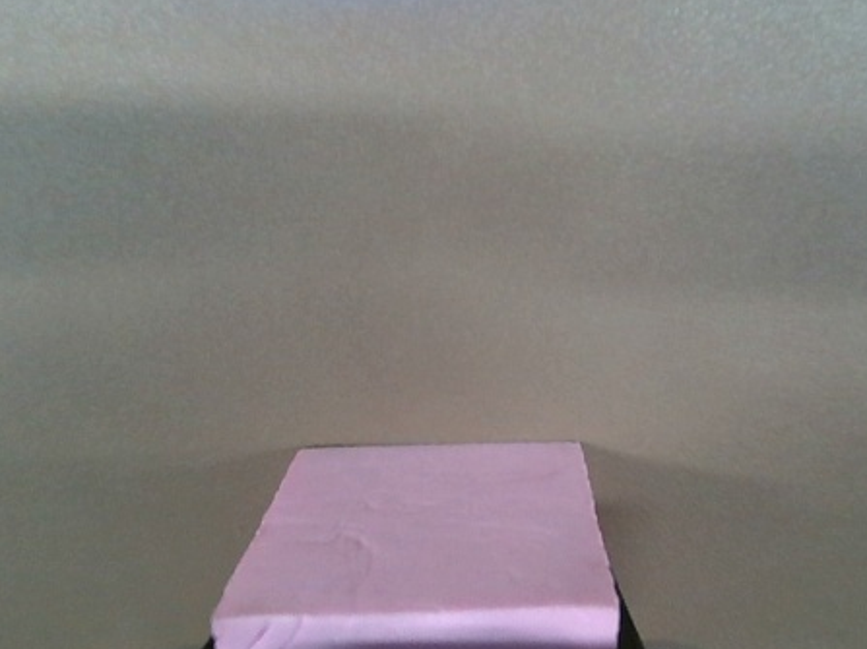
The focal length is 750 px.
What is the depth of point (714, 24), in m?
0.14
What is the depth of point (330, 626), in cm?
11.3
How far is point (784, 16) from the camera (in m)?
0.14
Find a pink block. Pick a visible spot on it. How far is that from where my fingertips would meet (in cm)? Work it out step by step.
Where the fingertips would meet: pixel (436, 593), depth ≈ 16.4 cm
Pink block: pixel (417, 613), depth ≈ 11.4 cm
Forward = object depth - fingertip depth = 11.4 - 16.4 = -5.0 cm
Right of the fingertips ≈ 0.0 cm
Down from the fingertips ≈ -1.5 cm
Distance = sqrt(forward^2 + right^2 + down^2) = sqrt((-5.0)^2 + 0.0^2 + (-1.5)^2) = 5.2 cm
